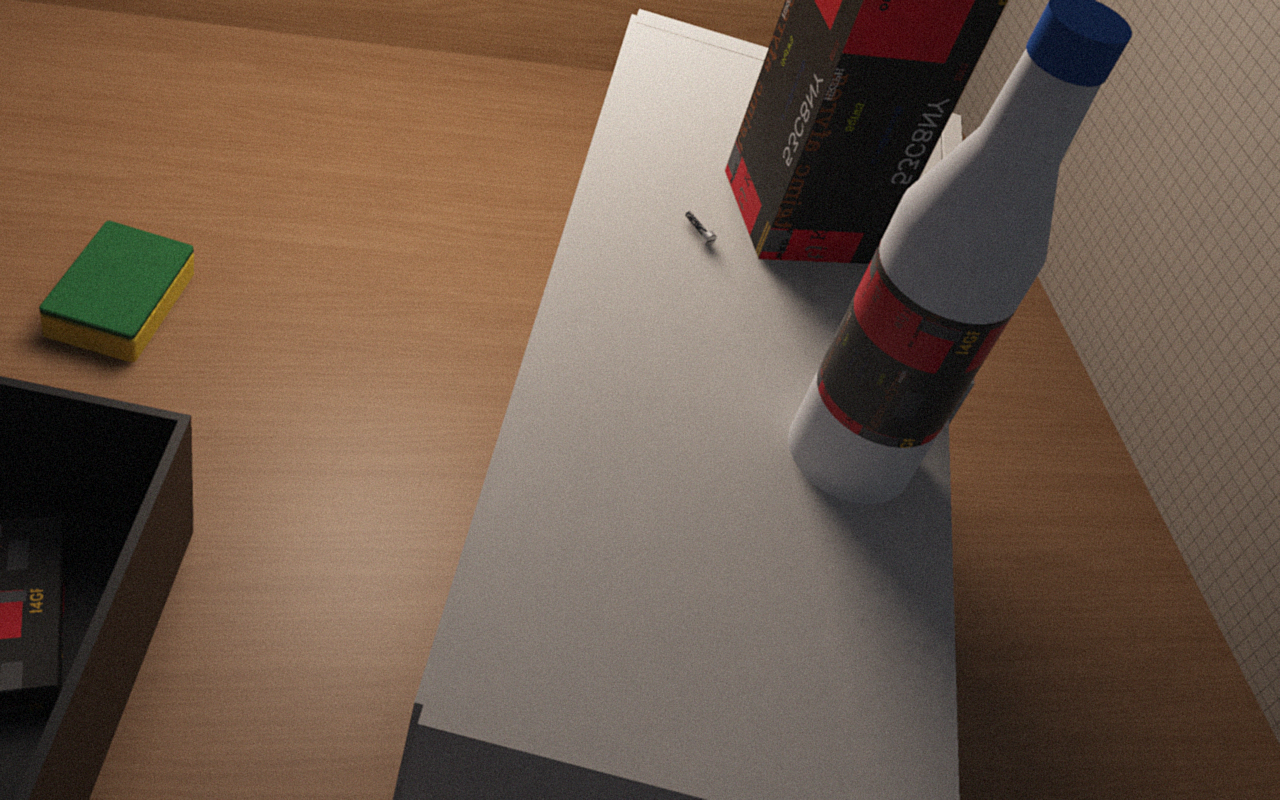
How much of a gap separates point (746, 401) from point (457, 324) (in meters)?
0.50

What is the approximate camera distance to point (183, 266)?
3.254 feet

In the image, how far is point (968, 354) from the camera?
1.671ft

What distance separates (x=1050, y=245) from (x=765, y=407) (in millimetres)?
781

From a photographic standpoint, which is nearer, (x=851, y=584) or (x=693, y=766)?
(x=693, y=766)

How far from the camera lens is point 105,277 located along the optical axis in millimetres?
959

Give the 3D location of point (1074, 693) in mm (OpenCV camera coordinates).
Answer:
(323, 218, 953)

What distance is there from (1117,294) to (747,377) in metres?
0.69

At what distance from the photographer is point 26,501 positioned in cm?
84.5

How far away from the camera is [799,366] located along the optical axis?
628 millimetres

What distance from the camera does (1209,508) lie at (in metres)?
1.05

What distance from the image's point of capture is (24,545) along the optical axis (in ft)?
2.62

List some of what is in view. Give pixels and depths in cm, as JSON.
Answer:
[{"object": "bolt", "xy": [705, 234], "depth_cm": 67.0}, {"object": "sponge", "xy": [117, 291], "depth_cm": 95.3}]

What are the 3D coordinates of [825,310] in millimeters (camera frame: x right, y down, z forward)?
(96, -46, 662)

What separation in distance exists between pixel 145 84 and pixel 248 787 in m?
0.70

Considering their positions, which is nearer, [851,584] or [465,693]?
[465,693]

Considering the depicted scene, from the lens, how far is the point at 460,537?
916 mm
